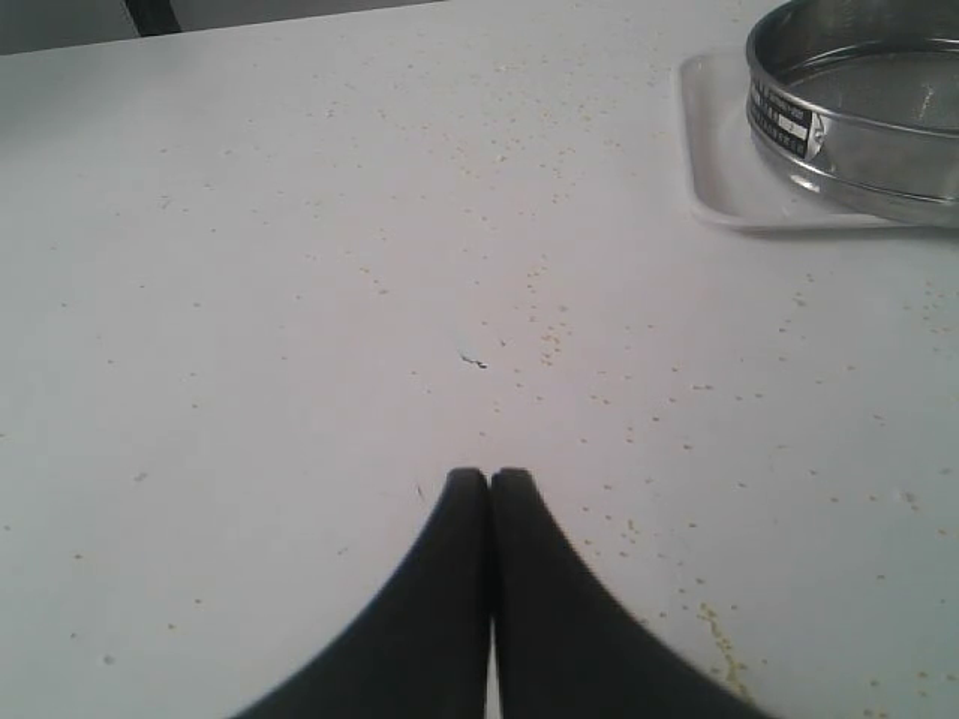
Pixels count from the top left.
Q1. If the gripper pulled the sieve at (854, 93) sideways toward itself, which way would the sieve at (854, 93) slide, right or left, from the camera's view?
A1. left

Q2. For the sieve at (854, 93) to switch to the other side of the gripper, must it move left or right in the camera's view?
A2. left

